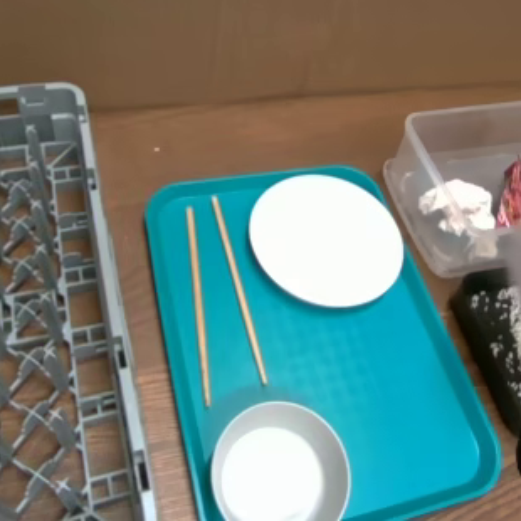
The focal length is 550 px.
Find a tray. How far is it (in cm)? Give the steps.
Location: (365, 363)
Edges: (172, 372), (443, 323)
Size in pixels = √((443 - 172)² + (372 - 323)²) = 275 px
True size ≈ 30.3 cm
Depth = focal length · true size / size in pixels = 550 · 30.3 / 275 = 60.6 cm
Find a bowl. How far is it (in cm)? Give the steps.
Location: (279, 468)
Edges: (212, 461), (347, 461)
Size in pixels = 347 - 212 = 135 px
True size ≈ 11.9 cm
Depth = focal length · true size / size in pixels = 550 · 11.9 / 135 = 48.5 cm
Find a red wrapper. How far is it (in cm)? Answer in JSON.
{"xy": [511, 202], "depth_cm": 71.0}
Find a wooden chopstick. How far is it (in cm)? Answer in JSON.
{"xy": [246, 311], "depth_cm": 59.6}
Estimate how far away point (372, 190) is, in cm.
72.1
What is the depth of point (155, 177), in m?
0.70
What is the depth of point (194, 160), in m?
0.72
